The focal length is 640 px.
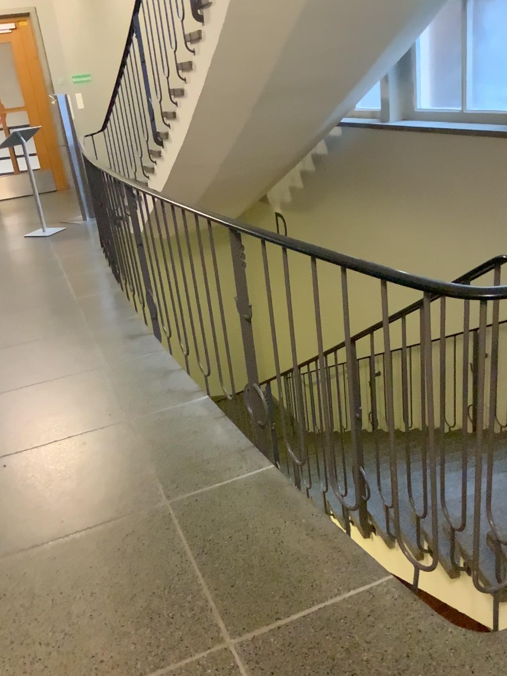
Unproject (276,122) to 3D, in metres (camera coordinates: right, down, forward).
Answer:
(0.18, -1.66, 4.89)

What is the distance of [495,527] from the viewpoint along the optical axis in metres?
2.18

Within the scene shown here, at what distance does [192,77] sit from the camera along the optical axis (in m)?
4.30

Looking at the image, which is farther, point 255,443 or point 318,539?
point 255,443

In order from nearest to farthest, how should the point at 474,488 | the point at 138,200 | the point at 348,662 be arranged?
the point at 348,662 < the point at 474,488 < the point at 138,200

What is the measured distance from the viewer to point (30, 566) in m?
2.04

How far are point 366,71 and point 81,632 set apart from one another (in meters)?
3.99

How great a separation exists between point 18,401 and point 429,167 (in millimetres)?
3458

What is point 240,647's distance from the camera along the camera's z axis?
1.66 meters

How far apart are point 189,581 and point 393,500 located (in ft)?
2.14

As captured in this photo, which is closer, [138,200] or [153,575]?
[153,575]

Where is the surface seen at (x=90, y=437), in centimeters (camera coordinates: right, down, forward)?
(-70, 43, 275)

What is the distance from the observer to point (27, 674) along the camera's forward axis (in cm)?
167

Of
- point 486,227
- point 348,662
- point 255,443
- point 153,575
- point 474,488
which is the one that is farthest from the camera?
point 486,227

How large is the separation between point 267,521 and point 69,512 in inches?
28.3

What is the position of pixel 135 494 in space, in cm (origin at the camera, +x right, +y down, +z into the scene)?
(-43, 57, 234)

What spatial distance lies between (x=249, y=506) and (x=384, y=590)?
58 cm

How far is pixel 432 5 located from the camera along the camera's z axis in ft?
12.4

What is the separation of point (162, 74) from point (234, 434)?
10.6 ft

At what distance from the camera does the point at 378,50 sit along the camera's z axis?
13.7ft

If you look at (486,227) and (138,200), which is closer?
(138,200)

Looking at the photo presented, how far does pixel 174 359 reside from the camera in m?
3.29

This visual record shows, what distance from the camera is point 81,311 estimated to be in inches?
170
